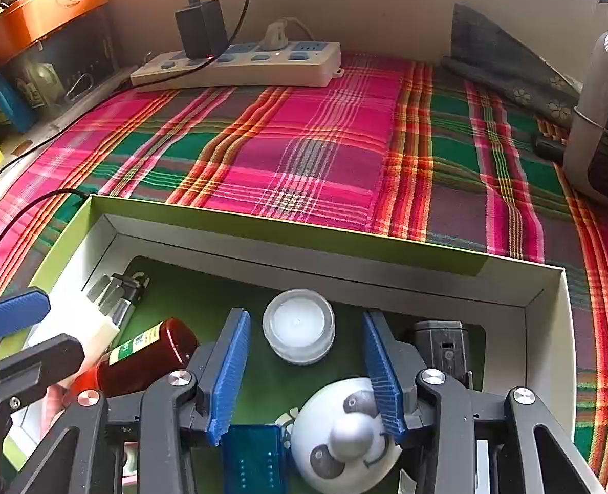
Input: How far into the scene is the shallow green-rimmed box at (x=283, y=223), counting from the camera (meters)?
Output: It's 0.12 meters away.
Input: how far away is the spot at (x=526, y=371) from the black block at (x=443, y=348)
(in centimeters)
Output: Somewhere around 5 centimeters.
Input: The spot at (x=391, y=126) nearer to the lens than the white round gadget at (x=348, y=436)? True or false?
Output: false
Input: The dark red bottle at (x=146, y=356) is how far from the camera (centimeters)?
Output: About 9 centimeters from the camera.
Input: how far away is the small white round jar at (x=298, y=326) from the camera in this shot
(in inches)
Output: The camera is 5 inches from the small white round jar at (x=298, y=326).
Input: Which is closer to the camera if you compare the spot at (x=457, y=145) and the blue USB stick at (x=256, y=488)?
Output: The blue USB stick at (x=256, y=488).
